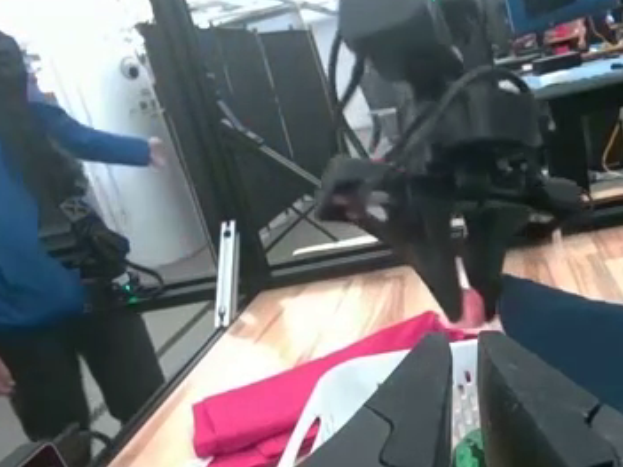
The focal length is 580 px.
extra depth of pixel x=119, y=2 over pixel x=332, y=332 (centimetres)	312.8
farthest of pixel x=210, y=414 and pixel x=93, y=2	pixel x=93, y=2
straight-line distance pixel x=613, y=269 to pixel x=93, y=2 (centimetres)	376.4
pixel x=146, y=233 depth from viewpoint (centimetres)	366.5
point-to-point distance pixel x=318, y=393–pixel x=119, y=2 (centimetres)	390.1
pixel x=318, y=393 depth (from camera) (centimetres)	33.4
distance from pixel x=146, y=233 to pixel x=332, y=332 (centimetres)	319.6
